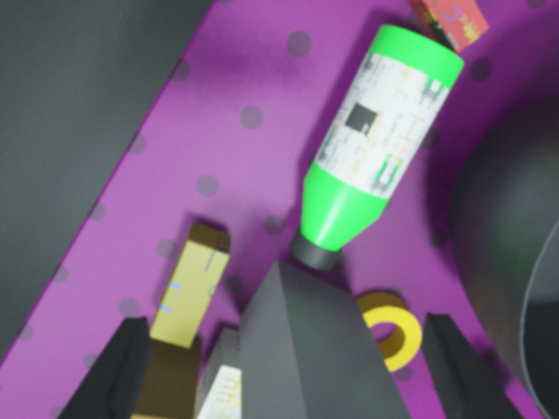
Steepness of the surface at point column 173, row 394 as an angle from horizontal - 90 deg
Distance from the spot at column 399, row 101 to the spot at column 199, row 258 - 14.0 cm
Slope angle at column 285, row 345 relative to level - 90 deg
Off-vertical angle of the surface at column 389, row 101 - 67 deg
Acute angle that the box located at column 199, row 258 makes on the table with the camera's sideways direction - 66 deg
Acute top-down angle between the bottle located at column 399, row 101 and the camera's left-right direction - 65 deg
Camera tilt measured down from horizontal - 69 deg
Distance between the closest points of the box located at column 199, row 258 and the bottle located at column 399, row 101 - 3.5 cm
